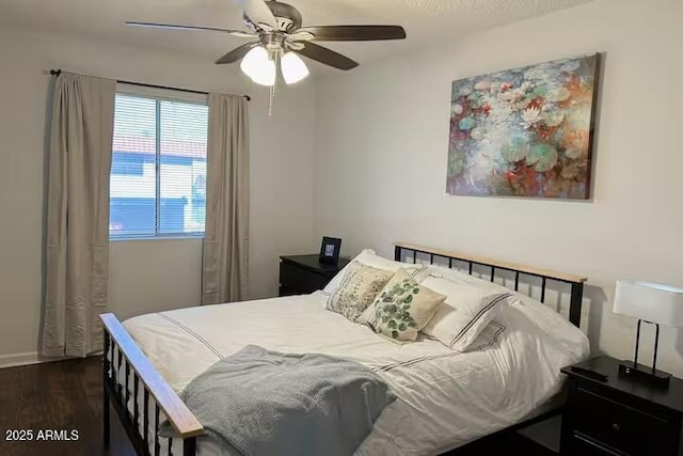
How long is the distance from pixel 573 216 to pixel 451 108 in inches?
45.0

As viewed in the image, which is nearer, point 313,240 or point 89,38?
point 89,38

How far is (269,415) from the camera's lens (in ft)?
5.51

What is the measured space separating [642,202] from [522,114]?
0.84 metres

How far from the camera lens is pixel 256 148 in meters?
4.68

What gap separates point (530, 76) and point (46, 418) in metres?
3.51

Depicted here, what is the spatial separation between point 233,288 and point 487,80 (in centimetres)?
277

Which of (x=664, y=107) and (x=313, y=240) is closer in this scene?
(x=664, y=107)

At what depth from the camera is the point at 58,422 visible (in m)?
2.93

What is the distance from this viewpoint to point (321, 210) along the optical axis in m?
4.98

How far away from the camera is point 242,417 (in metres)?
1.65

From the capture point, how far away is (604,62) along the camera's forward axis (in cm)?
264

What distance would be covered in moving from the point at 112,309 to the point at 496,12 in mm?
3589

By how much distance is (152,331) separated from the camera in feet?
8.39

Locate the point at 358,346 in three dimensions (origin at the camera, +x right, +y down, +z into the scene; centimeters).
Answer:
(8, 59, 249)

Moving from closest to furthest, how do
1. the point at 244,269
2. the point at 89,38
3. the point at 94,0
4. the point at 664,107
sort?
1. the point at 664,107
2. the point at 94,0
3. the point at 89,38
4. the point at 244,269

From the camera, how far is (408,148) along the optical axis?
3.88 m

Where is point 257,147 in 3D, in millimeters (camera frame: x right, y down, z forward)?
(-786, -751, 4688)

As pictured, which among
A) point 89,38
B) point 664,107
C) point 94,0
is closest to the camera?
point 664,107

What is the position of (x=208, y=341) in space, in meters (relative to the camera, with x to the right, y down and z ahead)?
(-0.65, 0.55, 2.45)

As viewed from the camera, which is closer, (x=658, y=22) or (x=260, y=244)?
(x=658, y=22)

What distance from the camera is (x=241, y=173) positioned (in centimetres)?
449

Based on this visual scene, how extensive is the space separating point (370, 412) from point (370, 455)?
0.16 meters
